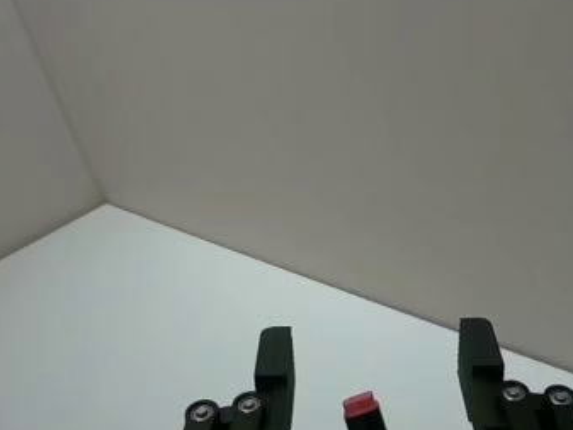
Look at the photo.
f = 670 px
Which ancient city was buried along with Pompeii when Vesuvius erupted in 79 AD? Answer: Herculaneum
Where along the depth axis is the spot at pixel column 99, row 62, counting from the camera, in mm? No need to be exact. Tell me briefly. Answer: I'd estimate 720 millimeters.
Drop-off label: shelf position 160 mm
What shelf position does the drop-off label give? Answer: 160 mm
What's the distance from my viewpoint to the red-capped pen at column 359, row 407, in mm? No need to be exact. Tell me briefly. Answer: 250 millimeters or so.
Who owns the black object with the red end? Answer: I can't tell from the photo who owns it.
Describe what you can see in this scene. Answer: Two dark gripper fingers reach up from the bottom of the view over a plain white surface. Between them is a black object with a red end, partly cut off by the bottom edge. Plain greyish walls meet in a corner behind the surface.
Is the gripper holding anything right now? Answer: It doesn't appear to be holding anything.
